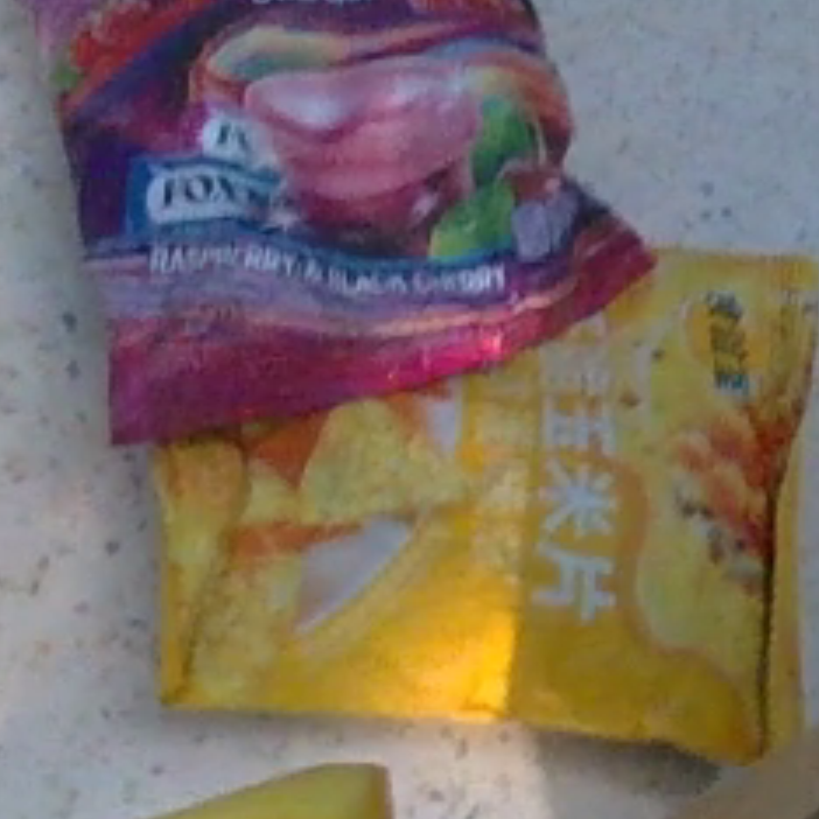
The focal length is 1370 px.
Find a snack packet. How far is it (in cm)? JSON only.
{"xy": [309, 92], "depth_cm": 29.7}
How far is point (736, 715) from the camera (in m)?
0.275
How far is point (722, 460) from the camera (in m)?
0.301
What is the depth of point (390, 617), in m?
0.260
